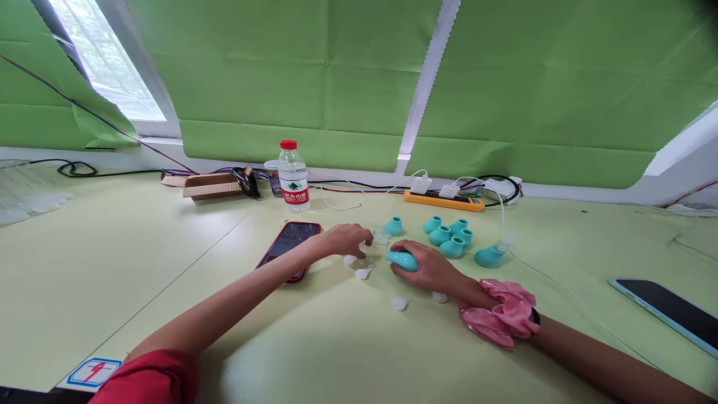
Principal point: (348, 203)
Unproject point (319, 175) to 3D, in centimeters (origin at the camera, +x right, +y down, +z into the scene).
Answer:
(-9.7, -12.1, 58.8)

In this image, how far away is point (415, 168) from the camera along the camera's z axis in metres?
0.577

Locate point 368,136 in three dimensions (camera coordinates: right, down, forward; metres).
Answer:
(0.057, -0.262, 0.531)

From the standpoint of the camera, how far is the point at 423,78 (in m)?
0.443

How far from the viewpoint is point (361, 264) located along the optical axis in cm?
32.5

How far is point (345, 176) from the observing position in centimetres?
59.5

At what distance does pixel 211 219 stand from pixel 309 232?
0.251m

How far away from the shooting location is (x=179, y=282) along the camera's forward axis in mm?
275

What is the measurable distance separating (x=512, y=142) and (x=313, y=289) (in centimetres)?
66.9

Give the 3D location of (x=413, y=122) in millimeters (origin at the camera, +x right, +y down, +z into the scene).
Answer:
(182, -301, 500)

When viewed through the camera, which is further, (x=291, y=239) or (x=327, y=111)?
(x=327, y=111)

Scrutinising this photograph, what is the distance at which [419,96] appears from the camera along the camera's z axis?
463mm

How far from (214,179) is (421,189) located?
2.101 ft

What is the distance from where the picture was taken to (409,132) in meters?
0.517

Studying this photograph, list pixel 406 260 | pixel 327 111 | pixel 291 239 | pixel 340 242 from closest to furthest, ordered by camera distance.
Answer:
pixel 340 242 → pixel 406 260 → pixel 291 239 → pixel 327 111

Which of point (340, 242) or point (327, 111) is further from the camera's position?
point (327, 111)

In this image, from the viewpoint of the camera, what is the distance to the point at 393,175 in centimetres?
59.5

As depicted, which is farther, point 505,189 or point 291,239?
point 505,189

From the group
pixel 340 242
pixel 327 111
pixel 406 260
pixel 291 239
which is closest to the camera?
pixel 340 242

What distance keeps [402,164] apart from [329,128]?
0.266m

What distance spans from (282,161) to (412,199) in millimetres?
380

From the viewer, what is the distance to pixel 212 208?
0.475 metres

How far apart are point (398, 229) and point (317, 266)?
0.626 ft
